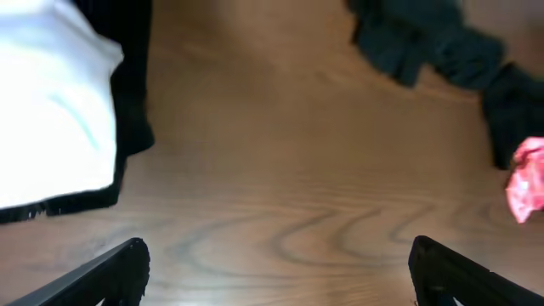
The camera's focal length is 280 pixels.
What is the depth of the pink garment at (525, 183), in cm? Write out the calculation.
Actual span ≈ 16.3 cm
Edges: (525, 141), (525, 221)
Span in the image = 221 - 141 = 80 px
Depth = focal length * actual span / span in the image = 280 * 16.3 / 80 = 57.0 cm
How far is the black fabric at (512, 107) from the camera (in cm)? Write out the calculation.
Actual span ≈ 17.1 cm
Edges: (512, 64), (512, 155)
Span in the image = 155 - 64 = 91 px
Depth = focal length * actual span / span in the image = 280 * 17.1 / 91 = 52.6 cm
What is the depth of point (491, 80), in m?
0.495
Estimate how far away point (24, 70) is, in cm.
17.1
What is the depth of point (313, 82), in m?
0.374
